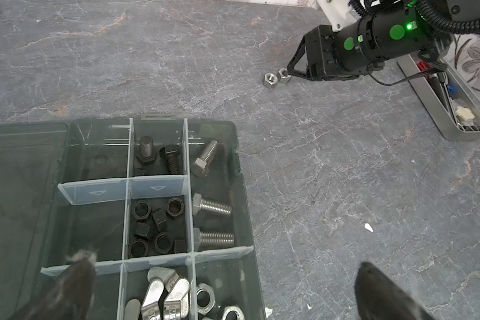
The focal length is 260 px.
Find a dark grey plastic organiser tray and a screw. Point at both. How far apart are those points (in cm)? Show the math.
Dark grey plastic organiser tray: pixel (90, 221), depth ≈ 29.3 cm
Screw: pixel (208, 205), depth ≈ 31.3 cm
Gap across the image ≈ 13.1 cm
Depth gap = 31.3 - 29.3 = 2.0 cm
Distance = sqrt(gap across the image^2 + depth gap^2) = sqrt(13.1^2 + 2.0^2) = 13.3 cm
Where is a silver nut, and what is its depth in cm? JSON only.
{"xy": [271, 79], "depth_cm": 47.2}
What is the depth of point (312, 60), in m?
0.363
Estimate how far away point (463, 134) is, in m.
0.475
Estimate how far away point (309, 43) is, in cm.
36.6
